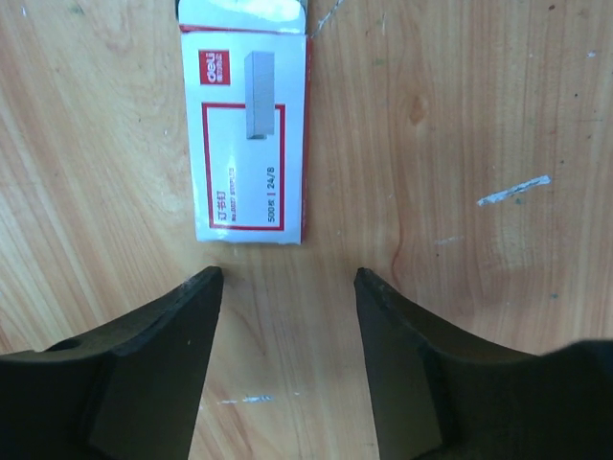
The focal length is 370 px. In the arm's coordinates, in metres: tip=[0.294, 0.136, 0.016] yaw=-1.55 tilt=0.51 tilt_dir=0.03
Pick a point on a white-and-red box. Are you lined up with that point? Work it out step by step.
White-and-red box: at (247, 172)
Where the gripper would land: (288, 273)
Gap right in the picture ≈ -0.012 m
Gap up in the picture ≈ 0.044 m
Picture right, in the arm's axes = (cos(yaw), sin(yaw)) = (cos(-1.55), sin(-1.55)) = (0.021, -1.000)
Picture up, in the arm's axes = (-sin(yaw), cos(yaw)) = (1.000, 0.021)
Move = gap right × picture right + gap up × picture up = -0.012 × (0.021, -1.000) + 0.044 × (1.000, 0.021) = (0.044, 0.013) m
Target = tip + move = (0.294, 0.136) + (0.044, 0.013) = (0.338, 0.149) m
Distance to move = √(0.044² + 0.013²) = 0.046 m
Lined up (within 0.02 m)? 0.046 ≥ 0.02, so no
